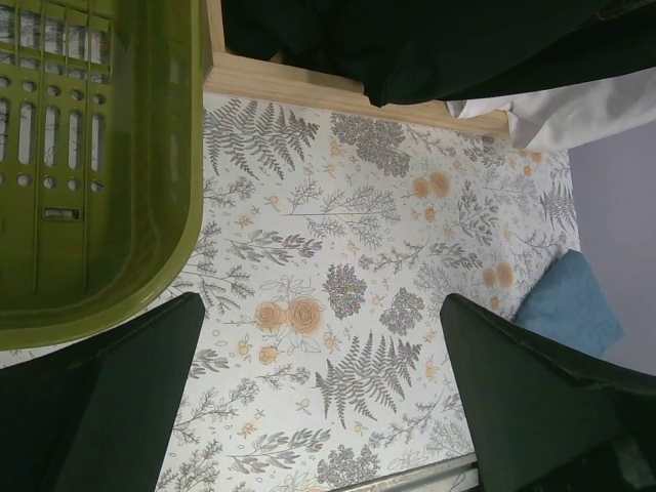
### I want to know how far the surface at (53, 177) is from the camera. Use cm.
31.1 centimetres

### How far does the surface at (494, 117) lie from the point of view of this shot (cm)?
58.5 centimetres

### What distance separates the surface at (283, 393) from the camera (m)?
0.399 metres

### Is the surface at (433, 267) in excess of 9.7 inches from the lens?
yes

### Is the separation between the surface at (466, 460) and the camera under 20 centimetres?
no

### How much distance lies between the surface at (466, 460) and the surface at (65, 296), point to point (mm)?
499 millimetres

